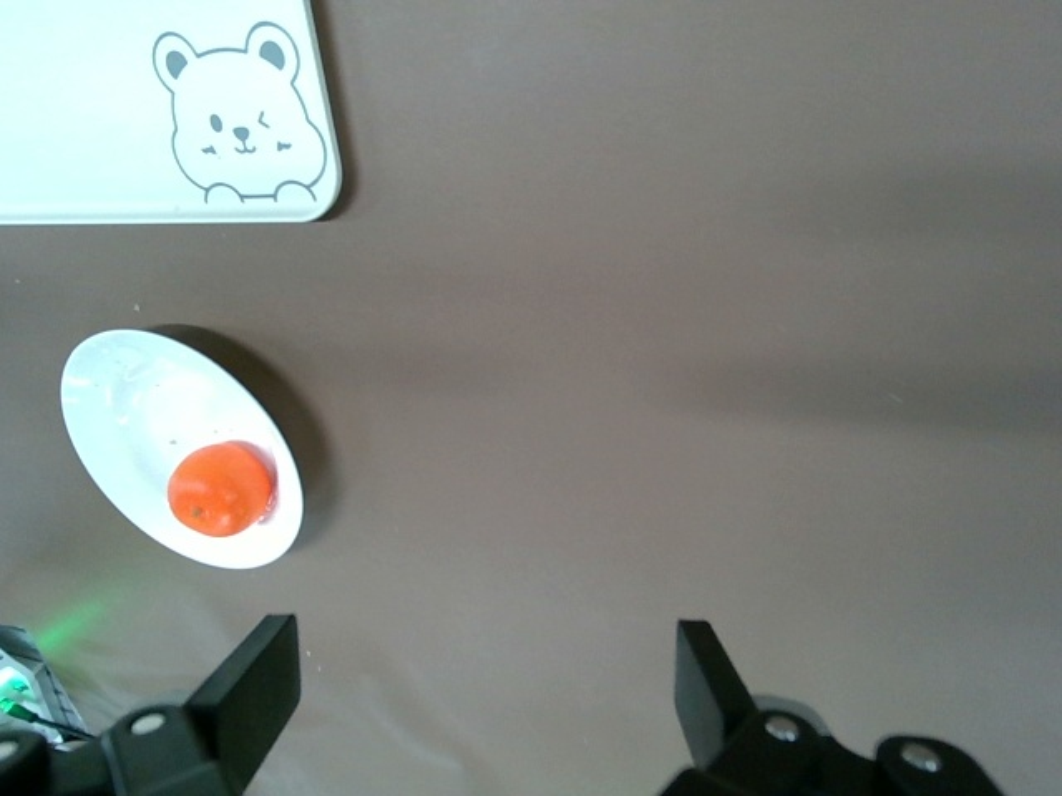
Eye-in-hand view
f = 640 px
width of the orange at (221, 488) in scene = 8.1 centimetres.
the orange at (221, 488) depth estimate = 49.5 centimetres.
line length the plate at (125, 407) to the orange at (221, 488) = 13.0 centimetres.
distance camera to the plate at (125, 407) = 54.0 centimetres.
